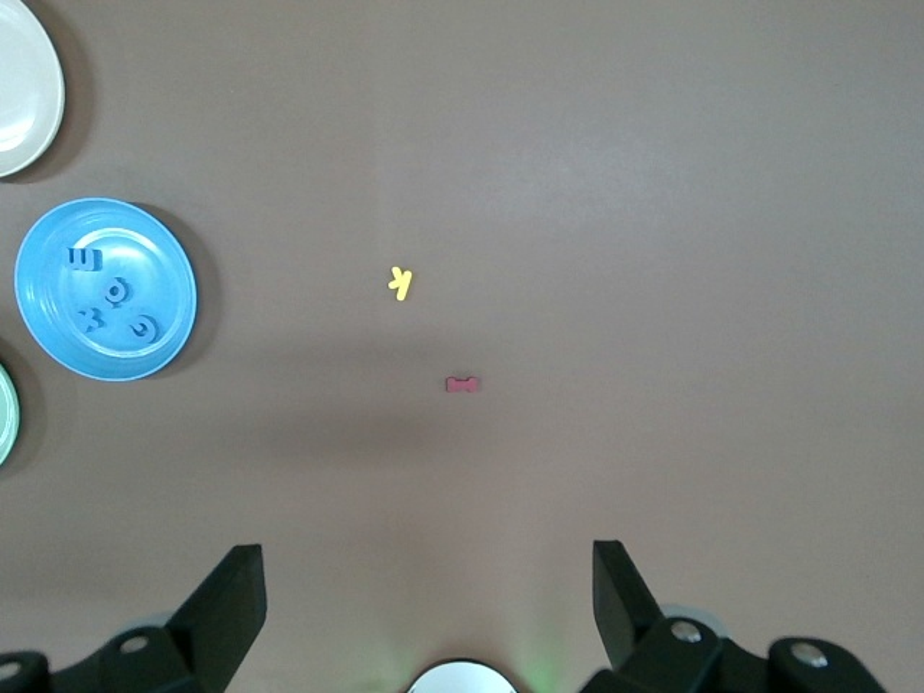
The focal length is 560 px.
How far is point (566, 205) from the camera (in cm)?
59.5
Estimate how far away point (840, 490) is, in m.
0.645
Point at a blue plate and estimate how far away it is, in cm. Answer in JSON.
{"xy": [127, 236], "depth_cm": 60.7}
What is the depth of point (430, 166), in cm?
59.2
